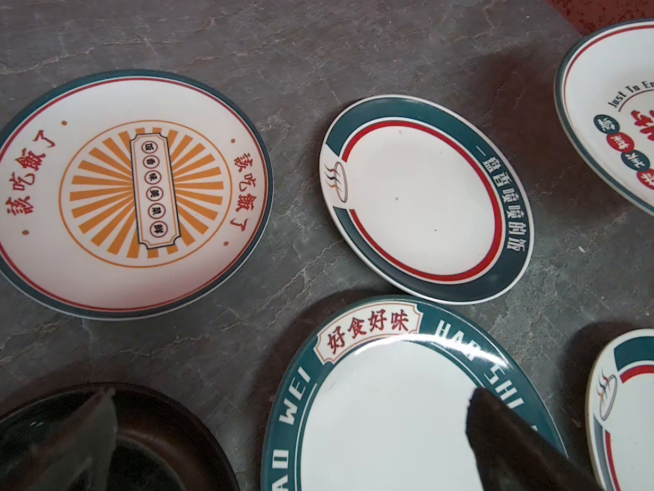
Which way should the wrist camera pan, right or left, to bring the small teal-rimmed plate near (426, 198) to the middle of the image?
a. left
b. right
b. right

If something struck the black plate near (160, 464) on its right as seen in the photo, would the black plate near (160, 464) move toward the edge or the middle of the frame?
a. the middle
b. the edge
b. the edge

